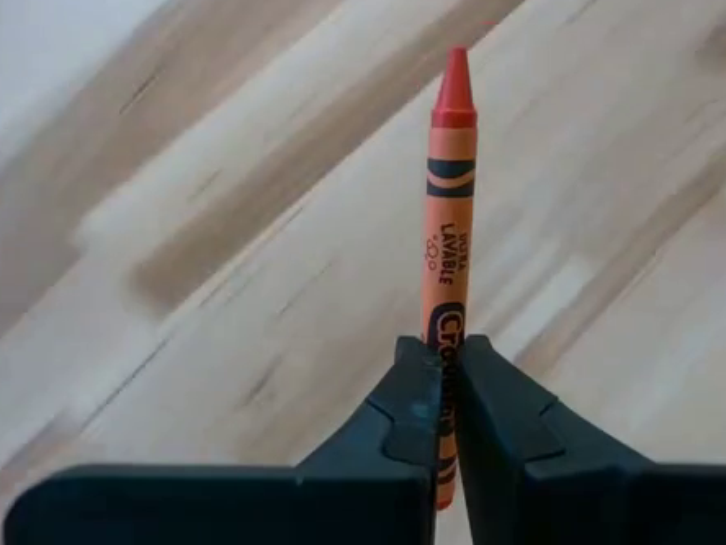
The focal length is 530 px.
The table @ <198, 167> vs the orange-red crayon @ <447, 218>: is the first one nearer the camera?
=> no
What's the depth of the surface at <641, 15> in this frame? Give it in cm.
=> 19 centimetres
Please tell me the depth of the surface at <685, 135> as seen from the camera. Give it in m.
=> 0.18 metres
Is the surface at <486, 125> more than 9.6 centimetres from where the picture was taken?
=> yes
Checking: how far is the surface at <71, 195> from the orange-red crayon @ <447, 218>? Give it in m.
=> 0.14 metres
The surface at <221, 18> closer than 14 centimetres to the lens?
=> no
